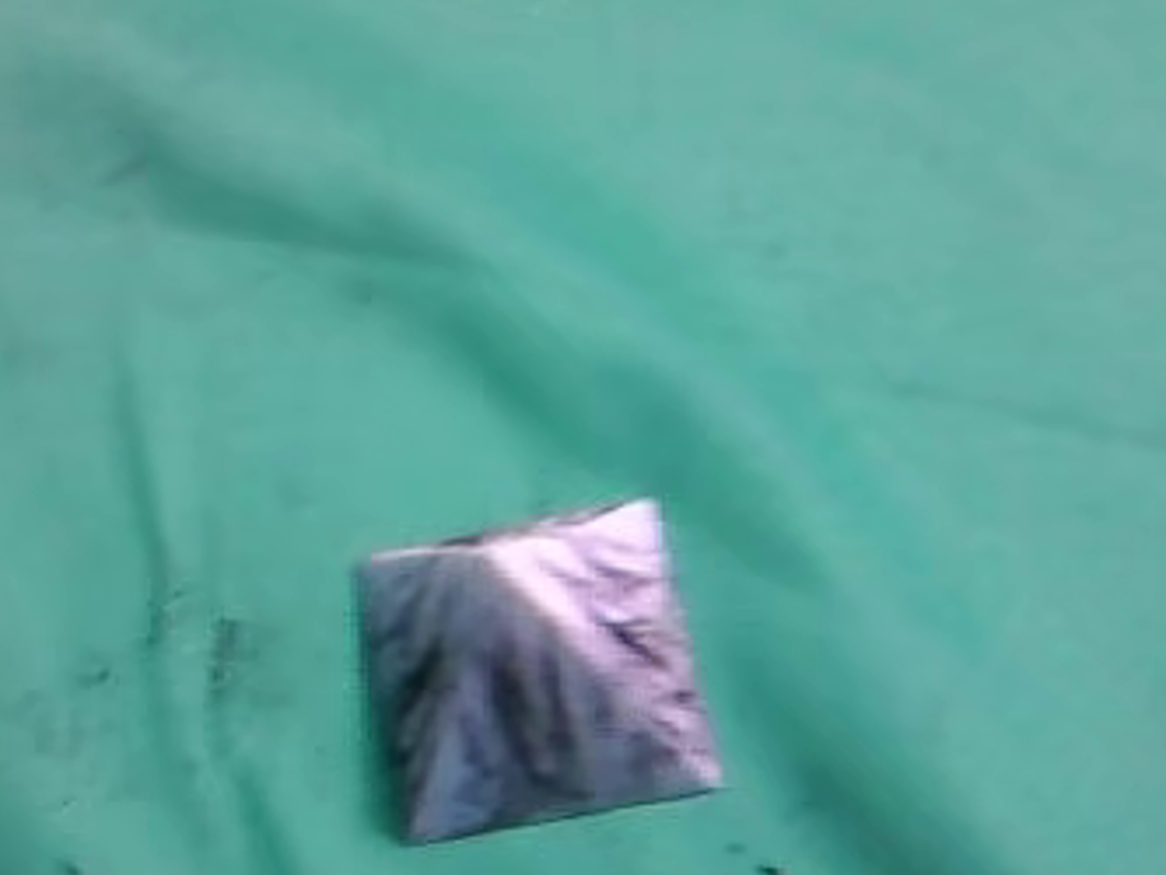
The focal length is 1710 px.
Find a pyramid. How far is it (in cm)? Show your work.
Location: (526, 649)
Edges: (377, 707), (689, 642)
Span in pixels = √((689 - 377)² + (707 - 642)²) = 319 px
Real span ≈ 6.1 cm
Distance = focal length × real span / span in pixels = 1710 × 6.1 / 319 = 32.7 cm
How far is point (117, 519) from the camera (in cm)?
35.3
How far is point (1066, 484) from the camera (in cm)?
33.6
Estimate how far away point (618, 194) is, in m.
0.369
